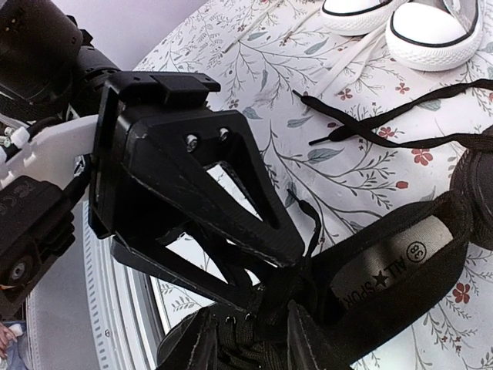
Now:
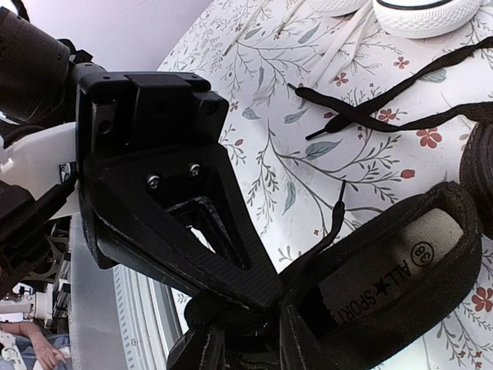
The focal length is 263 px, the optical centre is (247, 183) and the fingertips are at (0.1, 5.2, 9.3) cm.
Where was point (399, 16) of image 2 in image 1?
[410, 49]
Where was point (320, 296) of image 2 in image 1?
[329, 285]
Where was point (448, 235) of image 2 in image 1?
[439, 237]
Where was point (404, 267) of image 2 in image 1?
[401, 262]
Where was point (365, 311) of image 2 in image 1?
[366, 299]
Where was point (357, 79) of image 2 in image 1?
[361, 96]
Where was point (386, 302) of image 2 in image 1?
[384, 292]
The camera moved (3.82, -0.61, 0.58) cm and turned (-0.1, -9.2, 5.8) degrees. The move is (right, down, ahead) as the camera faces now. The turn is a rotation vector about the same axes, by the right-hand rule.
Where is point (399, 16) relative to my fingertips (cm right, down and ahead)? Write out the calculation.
In image 1: (410, 49)
Lens distortion: too large to triangulate
Depth ≈ 13.4 cm
Right of the camera ≈ 10.4 cm
Down from the camera ≈ -11.4 cm
Offset = (right, down, depth) - fingertips = (10.4, -11.4, 13.4) - (0.1, 5.2, 9.3) = (10.3, -16.6, 4.1) cm
If I closed now, would that point be between the fingertips? no
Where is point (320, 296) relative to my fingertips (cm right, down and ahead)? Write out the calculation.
In image 1: (329, 285)
Lens distortion: noticeable, but triangulation still works here
Without the rotation = (329, 285) rotated by (0.1, 9.2, -5.8) degrees = (389, 280)
Disparity in x = 389 - 320 = 69 px
Pixels from centre = 389 - 247 = 142 px
Depth = (focal length * move right - pixels from centre * move ahead) / disparity = (263 * 3.82 - 142 * 0.58) / 69 = (1004.66 - 82.36) / 69 = 922.3 / 69 = 13.4 cm
Right of the camera ≈ 4.0 cm
Down from the camera ≈ 6.3 cm
Offset = (right, down, depth) - fingertips = (4.0, 6.3, 13.4) - (0.1, 5.2, 9.3) = (3.9, 1.1, 4.1) cm
If I closed now, would that point be between the fingertips? no
